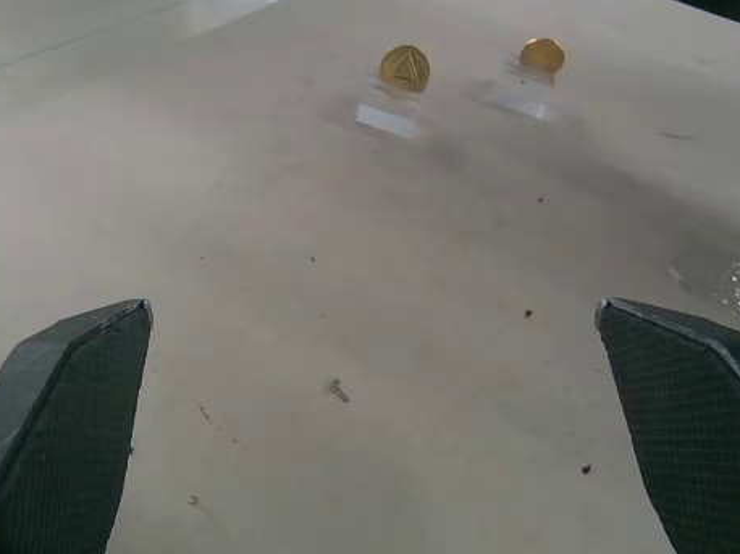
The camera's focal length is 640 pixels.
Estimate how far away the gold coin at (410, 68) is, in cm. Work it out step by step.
Real size ≈ 2.1 cm
Opposite edges: (380, 68), (428, 68)
Size in pixels = 428 - 380 = 48 px
Depth = focal length × real size / size in pixels = 640 × 2.1 / 48 = 28.0 cm
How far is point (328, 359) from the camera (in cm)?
16.9
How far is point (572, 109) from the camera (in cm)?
32.4
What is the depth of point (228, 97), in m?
0.269
